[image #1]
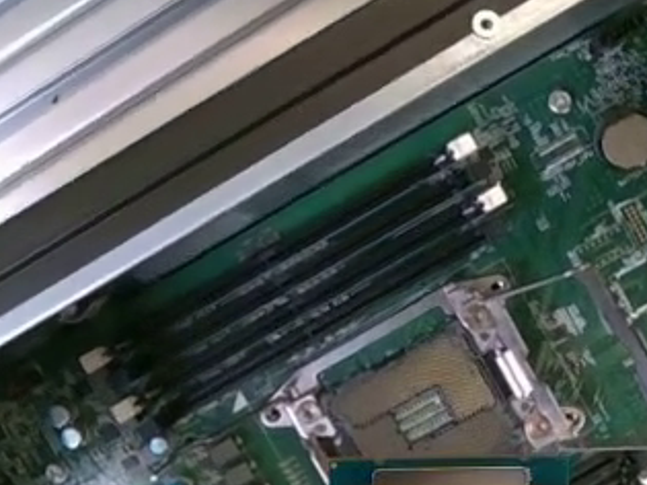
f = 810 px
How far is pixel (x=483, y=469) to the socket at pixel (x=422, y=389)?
roughly 15.1 cm
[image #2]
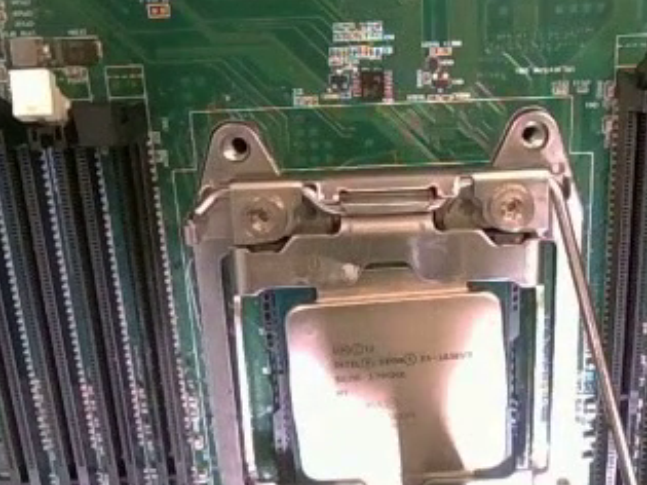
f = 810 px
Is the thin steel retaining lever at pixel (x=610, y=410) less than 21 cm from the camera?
yes
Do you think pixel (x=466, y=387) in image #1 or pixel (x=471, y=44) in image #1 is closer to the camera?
I'd say pixel (x=471, y=44) in image #1.
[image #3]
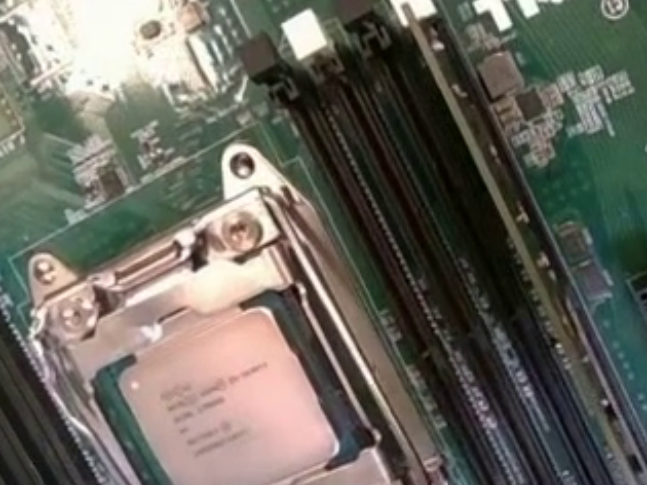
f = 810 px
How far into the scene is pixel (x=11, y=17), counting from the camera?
Looks like 19.0 cm.
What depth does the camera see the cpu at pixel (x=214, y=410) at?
About 18.4 cm from the camera.
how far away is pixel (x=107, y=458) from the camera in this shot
I'd estimate 19.8 cm.
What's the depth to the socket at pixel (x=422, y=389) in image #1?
Around 29.0 cm.
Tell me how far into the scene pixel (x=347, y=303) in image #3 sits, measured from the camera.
It's roughly 17.7 cm from the lens.
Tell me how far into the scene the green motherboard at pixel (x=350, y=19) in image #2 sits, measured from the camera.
The camera is 15.0 cm from the green motherboard at pixel (x=350, y=19) in image #2.
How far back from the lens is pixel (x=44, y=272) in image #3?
It's roughly 20.0 cm from the lens.
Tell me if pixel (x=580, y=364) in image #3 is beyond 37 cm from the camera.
no
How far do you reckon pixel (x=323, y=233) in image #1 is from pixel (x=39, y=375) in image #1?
My estimate is 12.0 cm.
